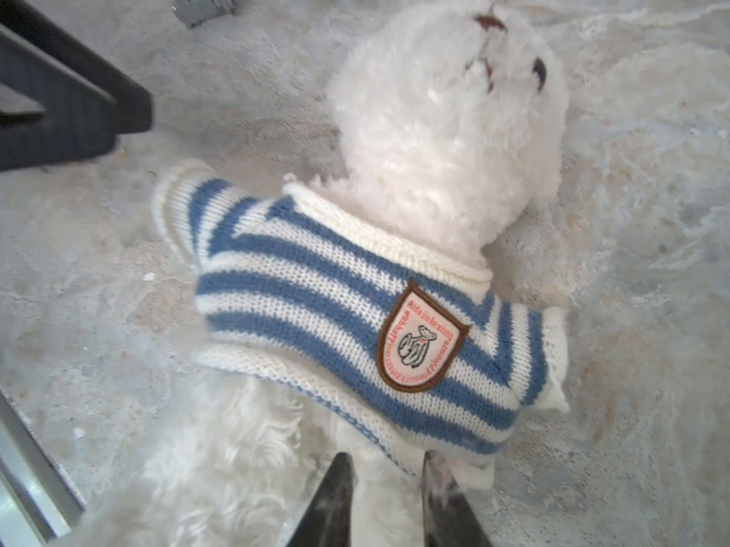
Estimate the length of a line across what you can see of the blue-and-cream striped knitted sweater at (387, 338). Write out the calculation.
Actual size ≈ 17.8 cm
Opposite edges: (155, 217), (520, 408)
Size in pixels = √((520 - 155)² + (408 - 217)²) = 412 px
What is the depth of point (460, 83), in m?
0.122
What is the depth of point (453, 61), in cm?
12.2
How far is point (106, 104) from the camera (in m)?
0.092
